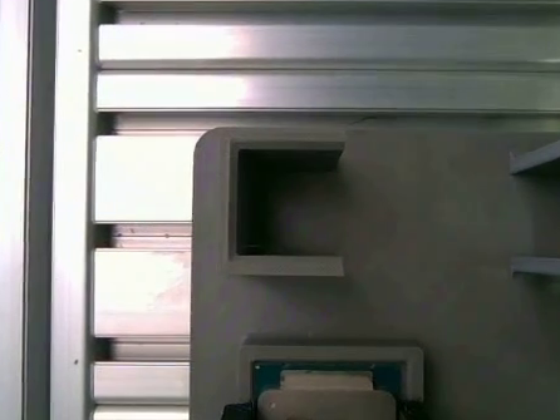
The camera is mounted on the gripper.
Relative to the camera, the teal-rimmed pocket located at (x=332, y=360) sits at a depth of 157 millimeters.
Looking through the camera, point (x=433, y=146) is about 170 millimeters away.
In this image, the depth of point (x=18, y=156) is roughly 179 millimeters.
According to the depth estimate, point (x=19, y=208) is 178 millimeters from the camera.
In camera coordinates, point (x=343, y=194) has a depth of 170 millimeters.
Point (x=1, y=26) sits 182 millimeters from the camera.
